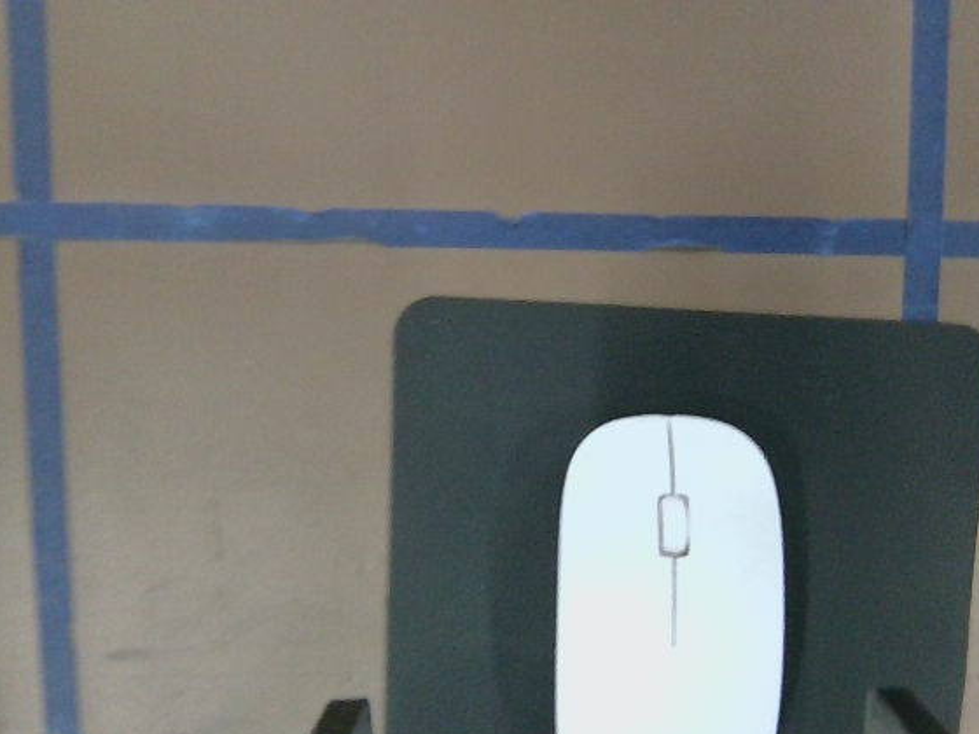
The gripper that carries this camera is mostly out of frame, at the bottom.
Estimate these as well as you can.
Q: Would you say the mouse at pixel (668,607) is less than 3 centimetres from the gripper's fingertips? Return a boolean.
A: false
